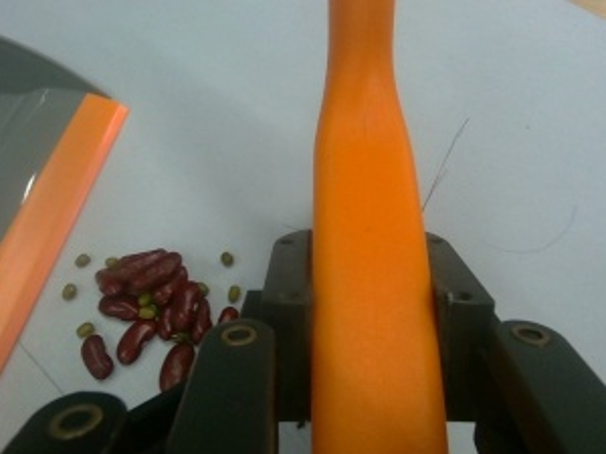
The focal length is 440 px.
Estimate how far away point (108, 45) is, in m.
0.204
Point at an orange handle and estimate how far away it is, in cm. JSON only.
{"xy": [380, 428], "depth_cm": 7.0}
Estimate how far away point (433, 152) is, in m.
0.186
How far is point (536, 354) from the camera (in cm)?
6.6
